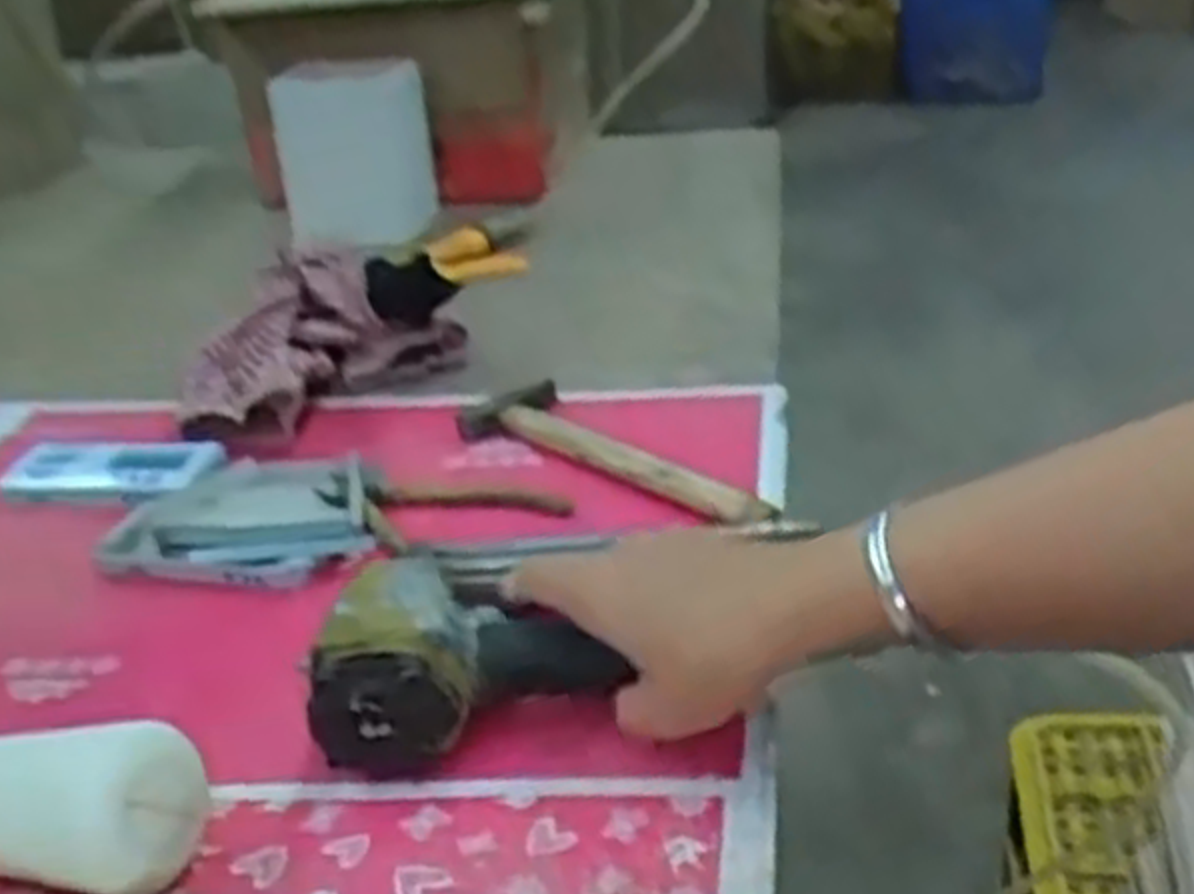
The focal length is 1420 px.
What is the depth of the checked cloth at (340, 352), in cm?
96.3
